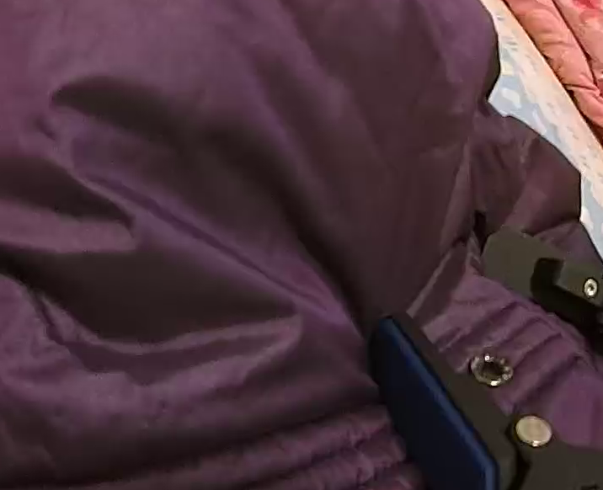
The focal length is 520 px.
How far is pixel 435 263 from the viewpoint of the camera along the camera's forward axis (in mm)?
141

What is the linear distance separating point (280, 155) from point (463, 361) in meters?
0.076

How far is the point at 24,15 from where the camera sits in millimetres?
73

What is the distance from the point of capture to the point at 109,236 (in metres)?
0.077

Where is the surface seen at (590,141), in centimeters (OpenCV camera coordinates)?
(42.7, -12.7, 65.1)

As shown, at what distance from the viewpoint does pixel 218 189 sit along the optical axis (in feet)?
0.291

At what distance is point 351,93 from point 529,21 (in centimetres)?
77.5

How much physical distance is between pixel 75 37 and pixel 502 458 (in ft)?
0.321

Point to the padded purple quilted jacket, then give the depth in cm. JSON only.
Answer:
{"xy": [164, 111], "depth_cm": 7.9}

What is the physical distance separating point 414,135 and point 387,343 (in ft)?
0.158

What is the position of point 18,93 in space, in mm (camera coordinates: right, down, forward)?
(-45, -24, 72)

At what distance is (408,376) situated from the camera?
0.323 ft

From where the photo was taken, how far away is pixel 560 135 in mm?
542

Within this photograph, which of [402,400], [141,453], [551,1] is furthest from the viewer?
[551,1]

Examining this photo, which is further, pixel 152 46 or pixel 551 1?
pixel 551 1

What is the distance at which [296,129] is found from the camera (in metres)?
0.095

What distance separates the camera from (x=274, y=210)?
97 millimetres
